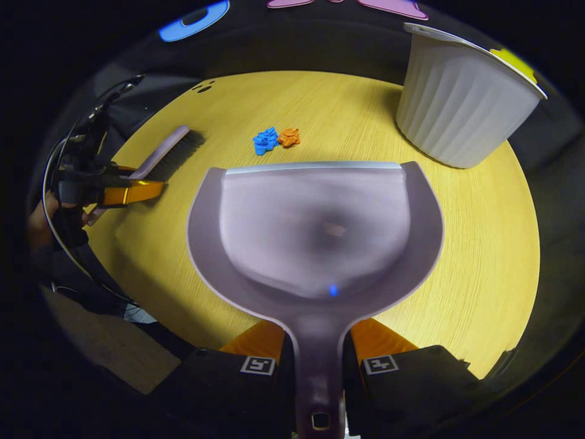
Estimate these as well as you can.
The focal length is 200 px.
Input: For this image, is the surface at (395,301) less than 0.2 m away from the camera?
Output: Yes.
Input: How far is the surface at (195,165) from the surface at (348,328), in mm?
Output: 329
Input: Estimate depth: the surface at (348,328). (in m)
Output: 0.095
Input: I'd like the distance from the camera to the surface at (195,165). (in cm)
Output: 29.1
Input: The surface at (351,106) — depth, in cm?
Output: 30.1
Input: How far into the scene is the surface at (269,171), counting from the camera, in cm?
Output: 17.2
